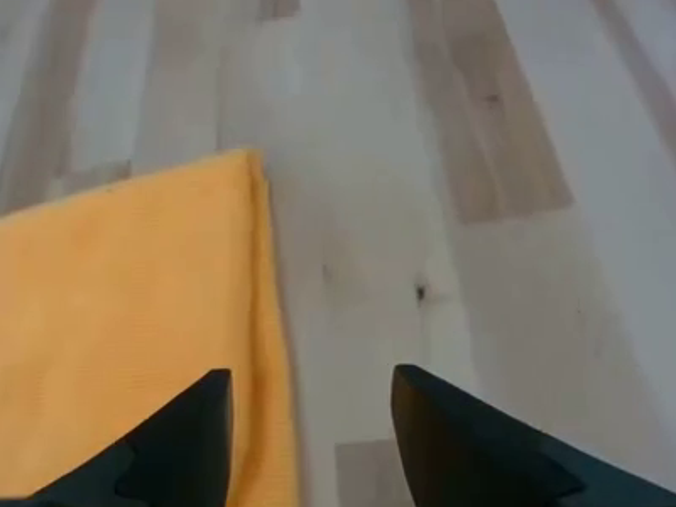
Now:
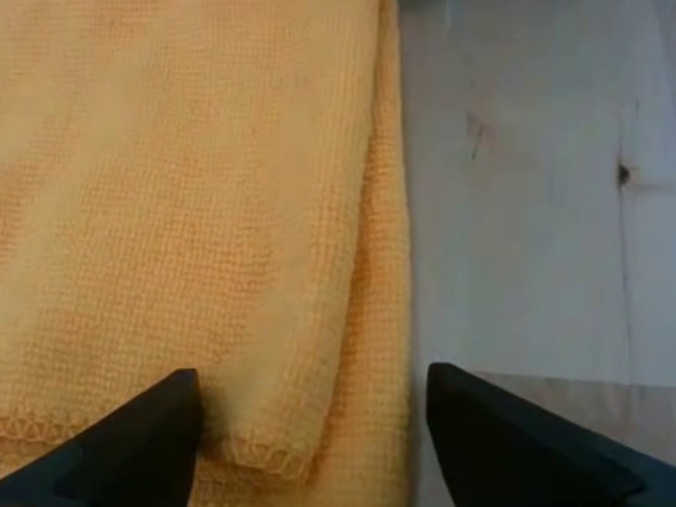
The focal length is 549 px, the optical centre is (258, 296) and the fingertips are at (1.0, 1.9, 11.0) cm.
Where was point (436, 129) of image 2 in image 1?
[300, 282]
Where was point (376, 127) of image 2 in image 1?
[255, 273]
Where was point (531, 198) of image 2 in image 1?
[364, 318]
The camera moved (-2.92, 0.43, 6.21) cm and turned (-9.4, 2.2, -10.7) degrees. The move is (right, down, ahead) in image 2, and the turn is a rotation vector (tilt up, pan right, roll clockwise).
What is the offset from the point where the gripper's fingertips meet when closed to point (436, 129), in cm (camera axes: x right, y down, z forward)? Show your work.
Same point in image 1: (300, 282)
Lens distortion: small
With the camera's turn undone = (300, 282) rotated by (9.4, -2.2, 10.7) degrees = (290, 198)
Parallax in x = 290 − 436 = -146 px
Pixels from centre = 290 − 258 = 32 px
Depth = (focal length × move right − pixels from centre × move ahead) ÷ parallax = (549 × (-2.92) − 32 × 6.21) ÷ (-146) = (-1603.08 − 198.72) ÷ (-146) = -1801.8 ÷ (-146) = 12.3 cm
Right of the camera = (x − centre x) × depth ÷ focal length = (436 − 258) × 12.3 ÷ 549 = 4.0 cm
Down from the camera = (y − centre y) × depth ÷ focal length = (129 − 296) × 12.3 ÷ 549 = -3.7 cm
From the fingertips = (right, down, depth) − fingertips = (4.0, -3.7, 12.3) − (1.0, 1.9, 11.0) = (3.0, -5.6, 1.3) cm
If I closed now, would that point be between the fingertips? no
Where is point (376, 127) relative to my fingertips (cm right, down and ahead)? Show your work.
Same point in image 1: (255, 273)
Lens distortion: small
With the camera's turn undone = (255, 273) rotated by (9.4, -2.2, 10.7) degrees = (247, 180)
Parallax in x = 247 − 376 = -129 px
Pixels from centre = 247 − 258 = -11 px
Depth = (focal length × move right − pixels from centre × move ahead) ÷ parallax = (549 × (-2.92) − (-11) × 6.21) ÷ (-129) = (-1603.08 − (-68.31)) ÷ (-129) = -1534.77 ÷ (-129) = 11.9 cm
Right of the camera = (x − centre x) × depth ÷ focal length = (376 − 258) × 11.9 ÷ 549 = 2.6 cm
Down from the camera = (y − centre y) × depth ÷ focal length = (127 − 296) × 11.9 ÷ 549 = -3.7 cm
From the fingertips = (right, down, depth) − fingertips = (2.6, -3.7, 11.9) − (1.0, 1.9, 11.0) = (1.6, -5.6, 0.9) cm
If I closed now, would that point be between the fingertips? no
